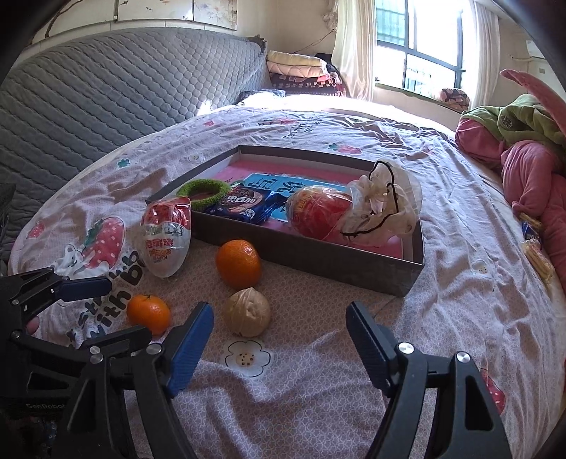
> Is pixel [371, 418] set back farther from the camera than pixel [309, 210]?
A) No B) Yes
A
> the depth at pixel [374, 198]?
A) 12 centimeters B) 21 centimeters
B
> Now find how far pixel [309, 210] is from pixel [260, 308].
A) 6 centimeters B) 8 centimeters
B
> I need the actual distance from pixel [321, 186] to pixel [249, 294], not the on-screen one.
A) 117 centimeters B) 11 centimeters C) 53 centimeters D) 24 centimeters
B
> is pixel [111, 226] nearer to camera compared to pixel [249, 294]
A) Yes B) No
B
> For pixel [321, 186] and pixel [260, 308], which is farther from the camera?
A) pixel [321, 186] B) pixel [260, 308]
A
> how far pixel [111, 226] from pixel [374, 198]
A) 33 centimeters B) 60 centimeters
A
